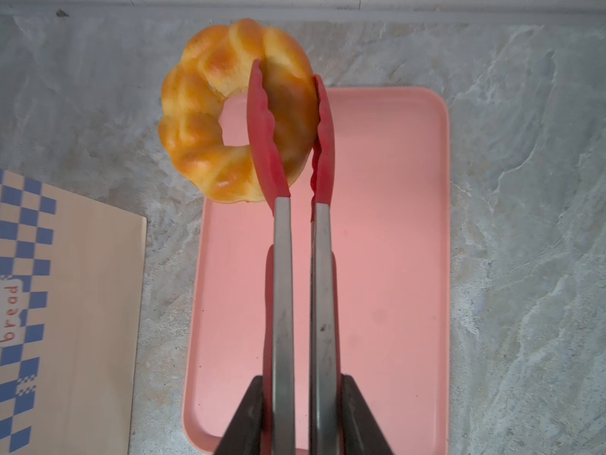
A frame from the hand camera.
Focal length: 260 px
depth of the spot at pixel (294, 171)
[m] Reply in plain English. From the lens, the spot at pixel (294, 171) is about 0.125 metres away.
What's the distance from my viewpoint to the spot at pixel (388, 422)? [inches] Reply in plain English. Relative to the camera, the spot at pixel (388, 422) sits at a depth of 9.6 inches.
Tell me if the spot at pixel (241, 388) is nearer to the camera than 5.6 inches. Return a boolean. False
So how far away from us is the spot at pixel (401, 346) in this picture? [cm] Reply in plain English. Looking through the camera, the spot at pixel (401, 346) is about 25.7 centimetres away.
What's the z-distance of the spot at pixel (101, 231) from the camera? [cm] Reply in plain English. In this image, the depth of the spot at pixel (101, 231) is roughly 25.0 centimetres.
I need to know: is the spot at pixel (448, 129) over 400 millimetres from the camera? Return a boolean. False
